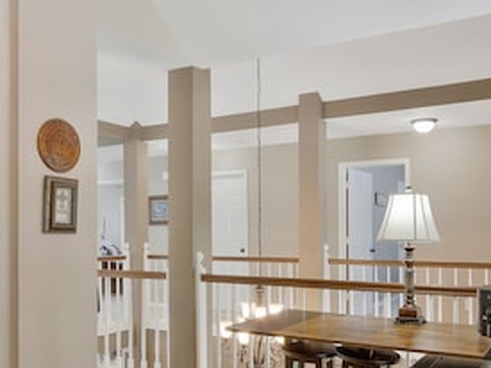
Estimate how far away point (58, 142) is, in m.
3.04
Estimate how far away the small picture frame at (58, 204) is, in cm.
304.3
